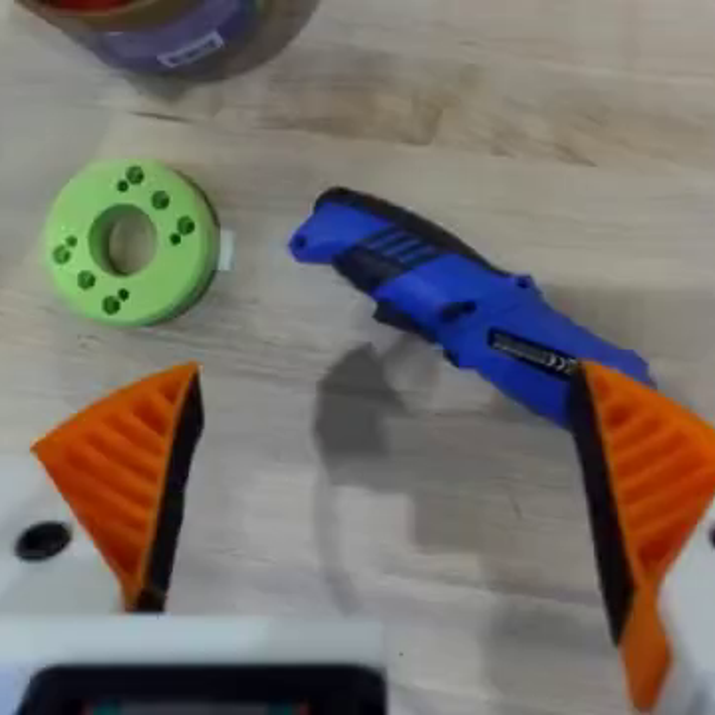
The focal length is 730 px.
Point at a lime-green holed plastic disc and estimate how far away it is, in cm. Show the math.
Position in the image: (140, 298)
Opposite edges: (44, 243), (217, 243)
Size in the image = 217 − 44 = 173 px
True size ≈ 9.2 cm
Distance from the camera = focal length × true size / size in the image = 730 × 9.2 / 173 = 38.8 cm
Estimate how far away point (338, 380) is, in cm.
39.0
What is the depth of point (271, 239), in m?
0.394
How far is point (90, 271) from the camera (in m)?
0.382
